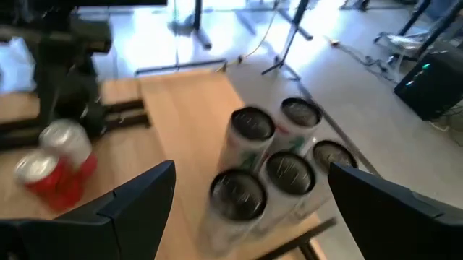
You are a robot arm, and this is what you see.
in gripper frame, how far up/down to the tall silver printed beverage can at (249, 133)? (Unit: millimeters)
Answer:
down 41 millimeters
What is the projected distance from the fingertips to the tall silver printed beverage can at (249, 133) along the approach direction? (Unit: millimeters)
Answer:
149 millimeters
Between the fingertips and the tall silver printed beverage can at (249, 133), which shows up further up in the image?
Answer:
the tall silver printed beverage can at (249, 133)
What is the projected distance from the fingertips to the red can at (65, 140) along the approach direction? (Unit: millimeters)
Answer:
278 millimeters
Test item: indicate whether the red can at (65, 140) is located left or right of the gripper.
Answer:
left
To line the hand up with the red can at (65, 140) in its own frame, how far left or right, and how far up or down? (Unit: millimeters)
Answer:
left 311 millimeters, down 105 millimeters
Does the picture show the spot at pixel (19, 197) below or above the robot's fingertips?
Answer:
below
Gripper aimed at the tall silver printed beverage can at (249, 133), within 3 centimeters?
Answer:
no
